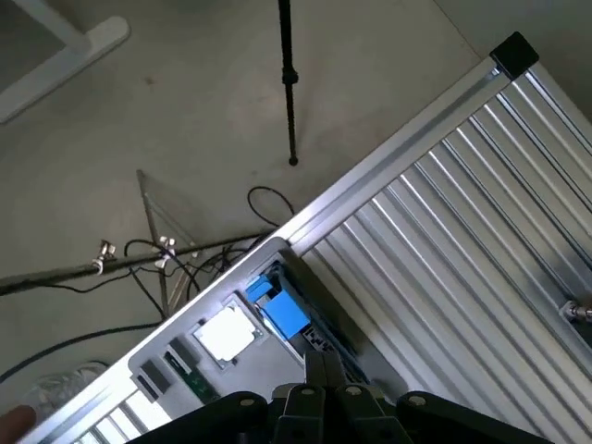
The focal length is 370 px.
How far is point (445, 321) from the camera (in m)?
0.384
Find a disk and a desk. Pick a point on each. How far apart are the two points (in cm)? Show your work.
Disk: pixel (229, 333), depth ≈ 36.1 cm
Desk: pixel (481, 231), depth ≈ 38.6 cm
Offset in the image plane ≈ 28.2 cm
Depth offset = 38.6 - 36.1 = 2.5 cm
Total distance = √(offset in the image plane² + depth offset²) = √(28.2² + 2.5²) = 28.3 cm
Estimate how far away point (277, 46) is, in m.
1.258
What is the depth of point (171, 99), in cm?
124.2
